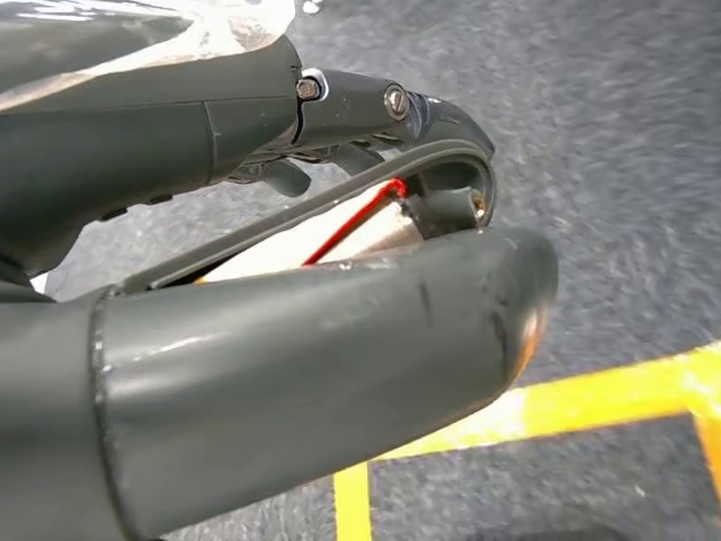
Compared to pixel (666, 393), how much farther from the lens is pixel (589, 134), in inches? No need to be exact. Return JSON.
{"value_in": 5}

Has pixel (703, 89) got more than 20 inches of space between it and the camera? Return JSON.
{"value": true}

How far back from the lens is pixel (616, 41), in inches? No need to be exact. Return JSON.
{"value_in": 27}

